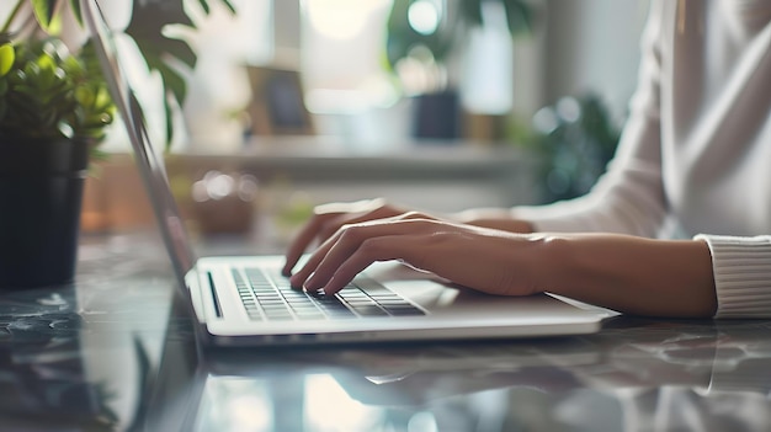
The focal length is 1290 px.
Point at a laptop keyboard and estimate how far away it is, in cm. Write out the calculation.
Location: (315, 305)
Endpoints: (239, 293), (424, 313)
Size in pixels = sqrt((424 - 239)^2 + (313 - 293)^2) = 186 px
Physical size: about 12.5 cm
Depth = focal length * physical size / size in pixels = 1290 * 12.5 / 186 = 86.7 cm
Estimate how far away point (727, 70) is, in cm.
123.0
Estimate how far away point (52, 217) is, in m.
1.041
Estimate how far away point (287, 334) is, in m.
0.763
